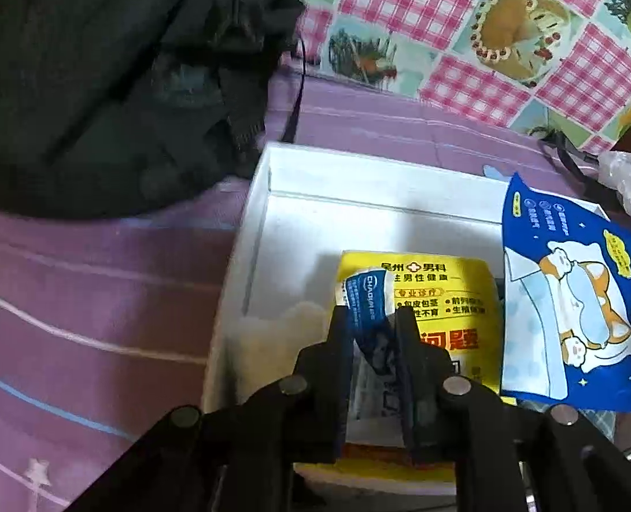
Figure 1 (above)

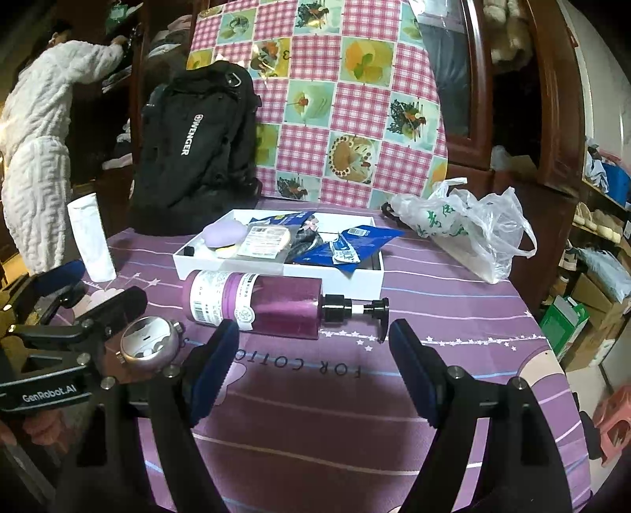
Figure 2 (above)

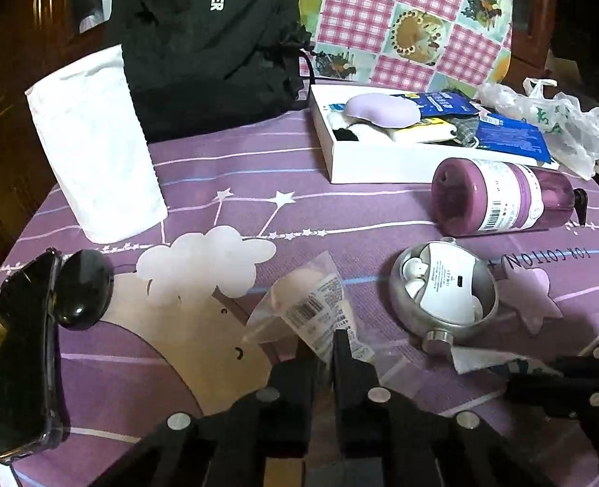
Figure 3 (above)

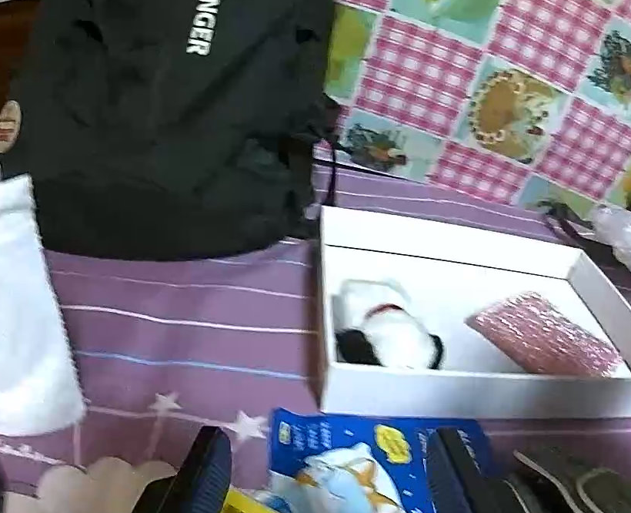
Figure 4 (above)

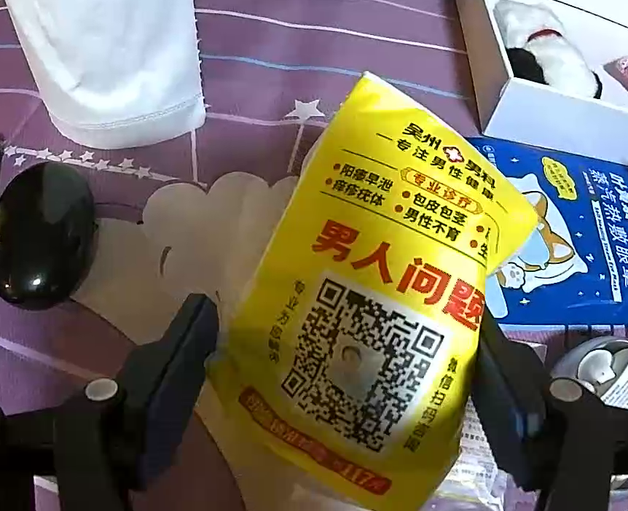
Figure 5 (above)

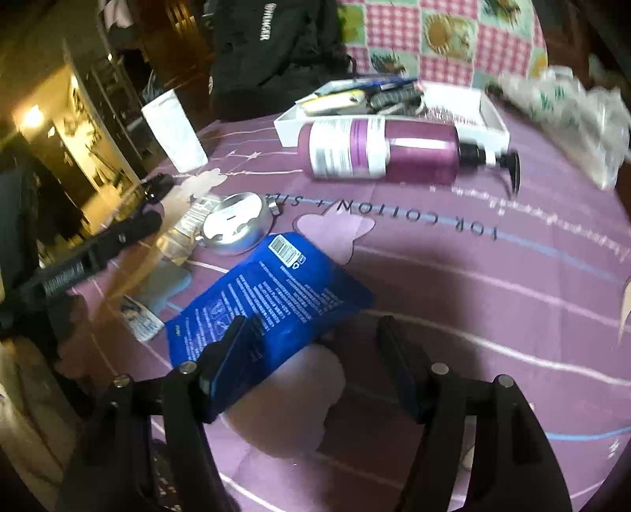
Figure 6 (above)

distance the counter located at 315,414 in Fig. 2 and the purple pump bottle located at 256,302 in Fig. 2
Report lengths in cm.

10.2 centimeters.

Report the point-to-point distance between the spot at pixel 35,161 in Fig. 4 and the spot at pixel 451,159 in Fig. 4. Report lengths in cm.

47.0 centimeters.

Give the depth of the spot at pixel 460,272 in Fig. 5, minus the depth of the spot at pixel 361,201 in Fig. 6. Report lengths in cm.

-9.3 centimeters.

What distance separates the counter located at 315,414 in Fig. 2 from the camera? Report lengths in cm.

15.0 centimeters.

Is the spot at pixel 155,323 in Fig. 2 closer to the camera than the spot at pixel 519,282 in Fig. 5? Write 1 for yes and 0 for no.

0

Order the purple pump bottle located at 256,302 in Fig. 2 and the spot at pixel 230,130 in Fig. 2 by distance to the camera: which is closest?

The purple pump bottle located at 256,302 in Fig. 2.

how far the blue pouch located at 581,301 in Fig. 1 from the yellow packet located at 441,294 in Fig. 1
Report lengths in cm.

5.5 centimeters.

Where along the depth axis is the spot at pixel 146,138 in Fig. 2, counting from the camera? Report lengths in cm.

46.6 centimeters.

